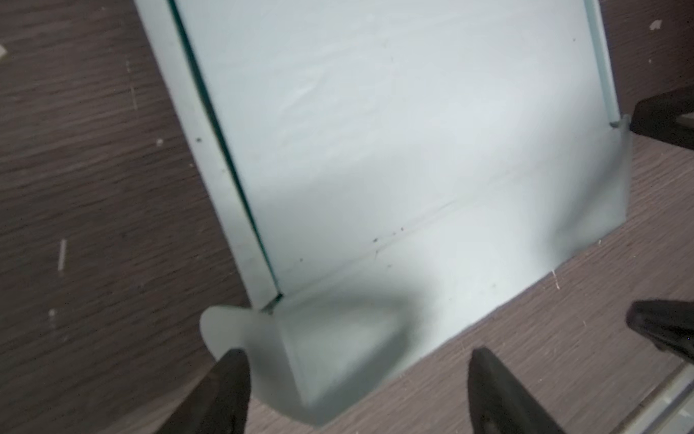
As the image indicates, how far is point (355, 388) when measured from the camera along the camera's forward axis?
0.106 m

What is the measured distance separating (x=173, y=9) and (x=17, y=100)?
0.062m

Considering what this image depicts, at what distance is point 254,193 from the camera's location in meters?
0.087

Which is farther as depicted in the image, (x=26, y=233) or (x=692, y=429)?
(x=692, y=429)

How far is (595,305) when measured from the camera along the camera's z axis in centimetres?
20.3

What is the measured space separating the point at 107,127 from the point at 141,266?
1.70 inches

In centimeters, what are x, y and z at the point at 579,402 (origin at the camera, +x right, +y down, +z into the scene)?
(13.3, 9.7, 20.6)

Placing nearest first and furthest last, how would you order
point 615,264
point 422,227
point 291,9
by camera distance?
point 291,9
point 422,227
point 615,264

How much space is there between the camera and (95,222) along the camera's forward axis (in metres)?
0.111

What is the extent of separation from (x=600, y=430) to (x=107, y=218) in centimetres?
27.5

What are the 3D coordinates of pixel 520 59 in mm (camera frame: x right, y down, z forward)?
(60, -51, 112)

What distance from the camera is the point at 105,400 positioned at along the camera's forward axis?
11.9 centimetres

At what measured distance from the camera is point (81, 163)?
4.23 inches

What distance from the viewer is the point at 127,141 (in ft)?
0.363

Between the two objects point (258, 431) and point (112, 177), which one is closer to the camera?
point (112, 177)

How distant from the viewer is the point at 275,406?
0.368ft

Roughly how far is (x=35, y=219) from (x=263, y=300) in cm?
7.6

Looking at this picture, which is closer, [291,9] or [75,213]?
[291,9]

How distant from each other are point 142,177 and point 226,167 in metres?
0.048

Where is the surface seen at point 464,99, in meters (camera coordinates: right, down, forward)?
(0.038, -0.036, 0.106)

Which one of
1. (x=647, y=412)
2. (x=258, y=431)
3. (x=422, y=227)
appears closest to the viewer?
(x=422, y=227)

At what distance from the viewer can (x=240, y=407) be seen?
98 mm

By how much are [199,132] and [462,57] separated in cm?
8.1
